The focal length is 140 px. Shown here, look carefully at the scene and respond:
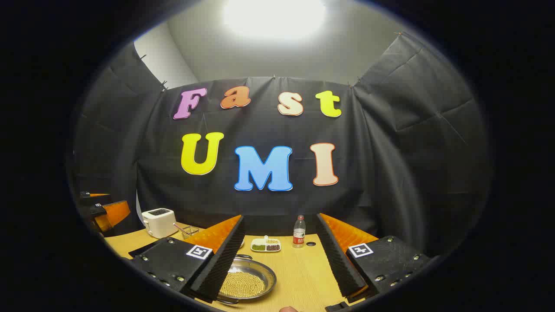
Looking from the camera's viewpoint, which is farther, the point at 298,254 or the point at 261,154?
the point at 261,154

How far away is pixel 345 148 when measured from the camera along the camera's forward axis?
87.7cm

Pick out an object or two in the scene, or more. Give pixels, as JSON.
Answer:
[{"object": "pot", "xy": [247, 279]}]

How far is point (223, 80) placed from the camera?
97.4 centimetres

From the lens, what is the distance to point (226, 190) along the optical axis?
2.640 ft

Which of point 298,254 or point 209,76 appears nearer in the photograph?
point 298,254

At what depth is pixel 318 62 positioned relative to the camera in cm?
174.6

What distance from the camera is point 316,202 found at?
806 millimetres

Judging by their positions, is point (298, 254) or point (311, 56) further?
point (311, 56)

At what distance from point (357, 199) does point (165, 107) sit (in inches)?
67.85

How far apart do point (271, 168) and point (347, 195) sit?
0.540 metres

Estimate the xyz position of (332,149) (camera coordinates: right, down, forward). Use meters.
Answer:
(0.357, -0.074, 0.871)

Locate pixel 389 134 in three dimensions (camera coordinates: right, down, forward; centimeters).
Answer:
(71.2, -18.5, 67.1)

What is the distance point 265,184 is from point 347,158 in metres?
0.580

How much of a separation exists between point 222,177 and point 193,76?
8.871 feet

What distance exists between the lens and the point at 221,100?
37.22 inches

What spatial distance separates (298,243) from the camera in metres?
0.599

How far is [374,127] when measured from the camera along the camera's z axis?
78.4 centimetres
